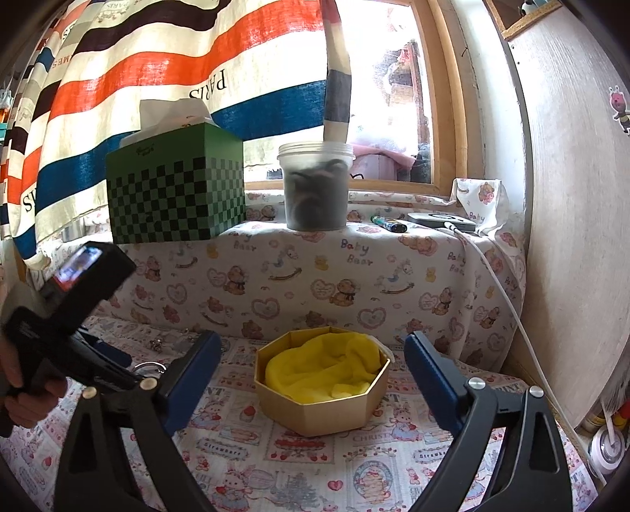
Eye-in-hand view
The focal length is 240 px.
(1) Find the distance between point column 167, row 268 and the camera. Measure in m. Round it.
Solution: 0.29 metres.
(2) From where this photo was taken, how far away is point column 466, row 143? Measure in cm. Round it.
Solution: 32 centimetres.
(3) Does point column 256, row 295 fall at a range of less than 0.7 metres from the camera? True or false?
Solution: True.
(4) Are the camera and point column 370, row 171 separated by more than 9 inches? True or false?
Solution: True.
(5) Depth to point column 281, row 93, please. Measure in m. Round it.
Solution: 0.25 metres.
